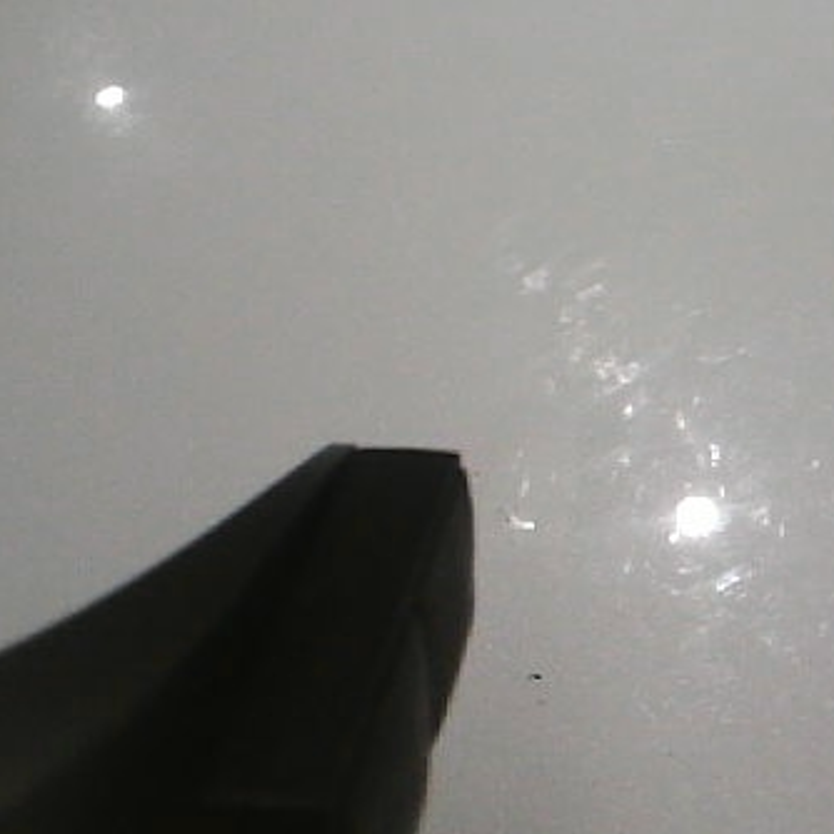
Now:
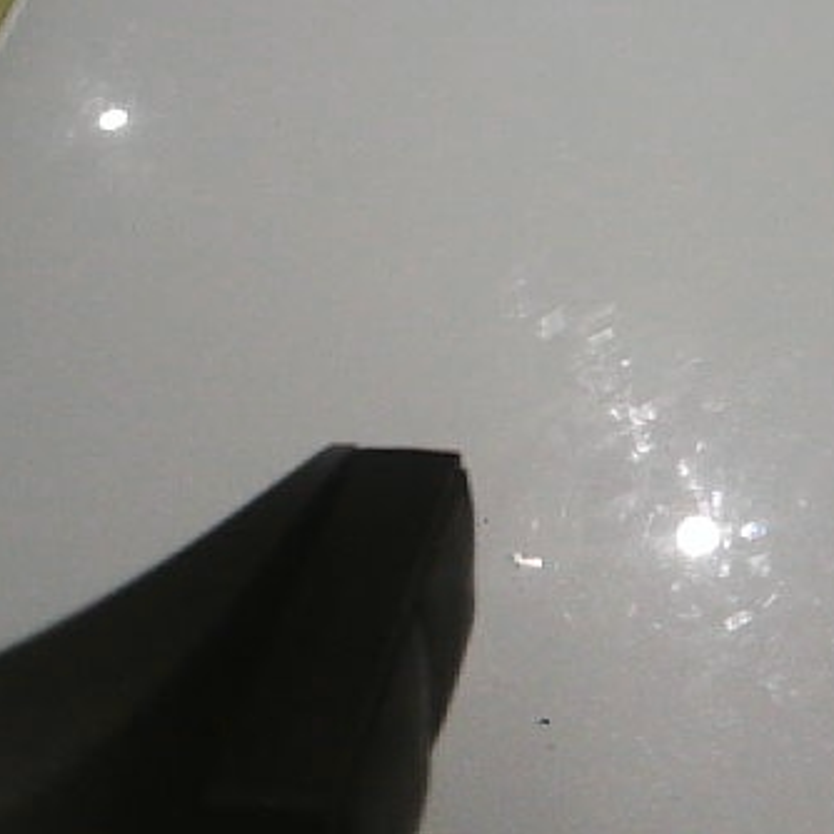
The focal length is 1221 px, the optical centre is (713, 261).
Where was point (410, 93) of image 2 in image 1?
[402, 63]
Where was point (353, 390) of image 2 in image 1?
[341, 361]
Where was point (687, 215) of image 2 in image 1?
[683, 189]
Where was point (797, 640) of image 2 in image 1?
[791, 618]
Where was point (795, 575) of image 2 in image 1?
[789, 552]
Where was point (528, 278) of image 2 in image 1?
[520, 250]
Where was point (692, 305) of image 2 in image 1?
[688, 280]
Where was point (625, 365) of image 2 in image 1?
[619, 339]
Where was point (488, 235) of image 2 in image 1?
[480, 207]
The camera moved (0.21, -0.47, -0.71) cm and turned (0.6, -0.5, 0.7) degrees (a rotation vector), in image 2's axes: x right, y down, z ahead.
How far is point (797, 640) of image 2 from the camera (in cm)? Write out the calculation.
Match in image 1: (791, 618)
Lens distortion: small
With the camera's turn undone = (791, 618) rotated by (-0.6, 0.5, -0.7) degrees = (806, 631)
Parallax in x = 806 - 797 = 9 px, too small to triangulate
Depth by eye ≈ 36.4 cm
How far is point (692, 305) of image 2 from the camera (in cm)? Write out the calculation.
Match in image 1: (688, 280)
Lens distortion: small
With the camera's turn undone = (688, 280) rotated by (-0.6, 0.5, -0.7) degrees = (699, 293)
Parallax in y = 293 - 305 = -12 px
Pixels from centre = 293 - 261 = 32 px
Depth = (focal length · move down - pixels from centre · move ahead) / parallax = (1221 · (-0.47) - 32 · (-0.71)) / (-12) = (-573.87 - (-22.72)) / (-12) = -551.15 / (-12) = 45.9 cm
